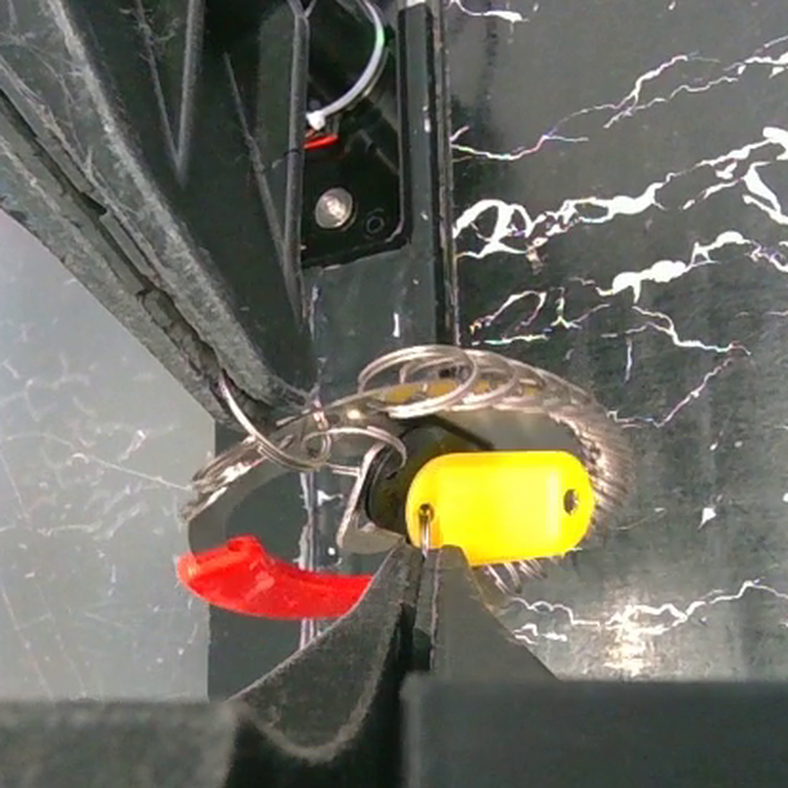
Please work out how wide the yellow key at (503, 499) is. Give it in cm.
Approximately 2.2cm

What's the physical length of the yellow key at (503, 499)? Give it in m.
Approximately 0.038m

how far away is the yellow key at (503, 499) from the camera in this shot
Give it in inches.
Approximately 6.3in

